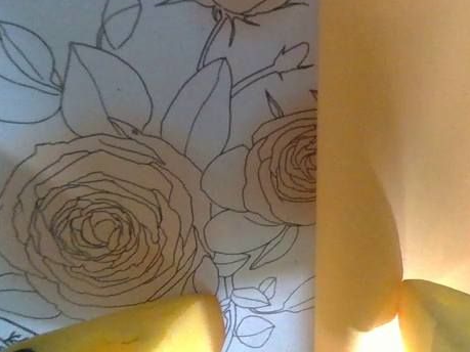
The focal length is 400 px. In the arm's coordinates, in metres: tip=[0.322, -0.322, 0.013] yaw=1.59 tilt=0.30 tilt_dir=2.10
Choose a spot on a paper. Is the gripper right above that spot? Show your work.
Paper: at (467, 95)
Where the gripper would land: (302, 298)
Error right in the image ≈ 0.036 m
Error up in the image ≈ 0.047 m
Image right, in the arm's axes = (cos(yaw), sin(yaw)) = (cos(1.59), sin(1.59)) = (-0.019, 1.000)
Image up, in the arm's axes = (-sin(yaw), cos(yaw)) = (-1.000, -0.019)
Move = error right × image right + error up × image up = 0.036 × (-0.019, 1.000) + 0.047 × (-1.000, -0.019) = (-0.048, 0.035) m
New position = tip + move = (0.322, -0.322) + (-0.048, 0.035) = (0.274, -0.287) m
Distance to move = √((-0.048)² + 0.035²) = 0.059 m
Lined up (within 0.02 m)? 0.059 ≥ 0.02, so no
